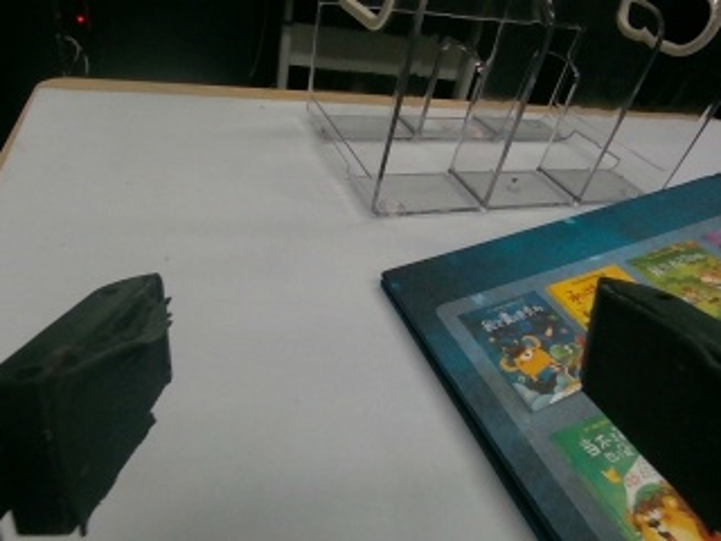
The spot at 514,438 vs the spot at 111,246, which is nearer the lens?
the spot at 514,438
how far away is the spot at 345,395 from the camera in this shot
19.0 cm
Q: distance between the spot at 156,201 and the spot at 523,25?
22.9 cm
